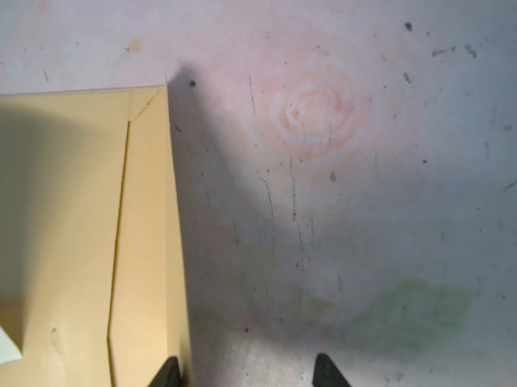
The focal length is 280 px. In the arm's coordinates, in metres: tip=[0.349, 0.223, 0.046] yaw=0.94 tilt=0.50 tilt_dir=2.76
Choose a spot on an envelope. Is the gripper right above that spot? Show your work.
Envelope: pixel (71, 245)
Where the gripper would land: (250, 333)
Error right in the image ~ -0.086 m
Error up in the image ~ 0.036 m
Image right, in the arm's axes = (cos(yaw), sin(yaw)) = (cos(0.94), sin(0.94)) = (0.590, 0.808)
Image up, in the arm's axes = (-sin(yaw), cos(yaw)) = (-0.808, 0.590)
Move = error right * image right + error up * image up = -0.086 * (0.590, 0.808) + 0.036 * (-0.808, 0.590) = (-0.080, -0.048) m
New position = tip + move = (0.349, 0.223) + (-0.080, -0.048) = (0.269, 0.175) m
Distance to move = sqrt((-0.080)**2 + (-0.048)**2) = 0.093 m
Lined up (within 0.02 m)? 0.093 >= 0.02, so no
